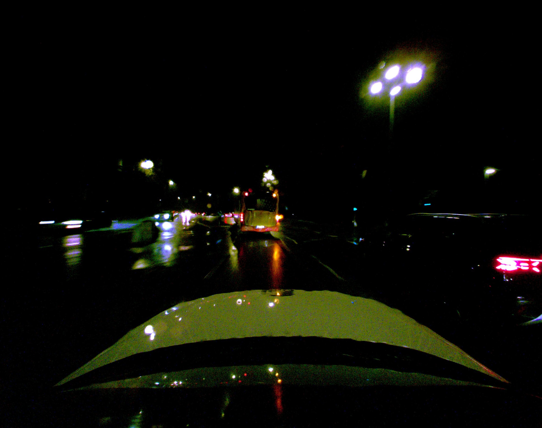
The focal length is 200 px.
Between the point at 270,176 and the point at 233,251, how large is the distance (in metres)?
32.5

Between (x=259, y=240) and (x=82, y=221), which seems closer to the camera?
(x=259, y=240)

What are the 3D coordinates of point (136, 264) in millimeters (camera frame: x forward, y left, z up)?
(5862, 4010, -1488)

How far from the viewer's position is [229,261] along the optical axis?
6644 millimetres

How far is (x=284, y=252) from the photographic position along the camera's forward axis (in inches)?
320

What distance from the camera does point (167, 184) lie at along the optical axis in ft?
128

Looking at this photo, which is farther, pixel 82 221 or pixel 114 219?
pixel 114 219

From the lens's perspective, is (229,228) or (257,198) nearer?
(257,198)

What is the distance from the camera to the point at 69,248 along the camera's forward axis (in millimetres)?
7842

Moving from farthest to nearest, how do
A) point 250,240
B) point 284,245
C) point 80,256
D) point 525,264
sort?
point 250,240, point 284,245, point 80,256, point 525,264

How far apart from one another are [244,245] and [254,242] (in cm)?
65

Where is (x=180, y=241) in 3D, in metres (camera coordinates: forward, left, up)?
(10.31, 4.77, -1.45)

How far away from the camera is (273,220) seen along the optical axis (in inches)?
521

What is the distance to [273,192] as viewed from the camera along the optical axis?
13.4 m

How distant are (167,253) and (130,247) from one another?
2153mm

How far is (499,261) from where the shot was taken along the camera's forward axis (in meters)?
2.45

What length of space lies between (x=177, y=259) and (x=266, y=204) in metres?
7.40

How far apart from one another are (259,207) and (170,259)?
23.7 feet

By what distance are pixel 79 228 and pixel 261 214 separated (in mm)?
12397

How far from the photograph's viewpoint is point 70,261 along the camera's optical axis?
592 centimetres

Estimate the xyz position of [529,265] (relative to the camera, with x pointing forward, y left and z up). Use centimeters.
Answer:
(216, -271, -56)

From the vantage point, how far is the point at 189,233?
47.0ft

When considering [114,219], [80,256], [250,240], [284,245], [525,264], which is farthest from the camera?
[114,219]
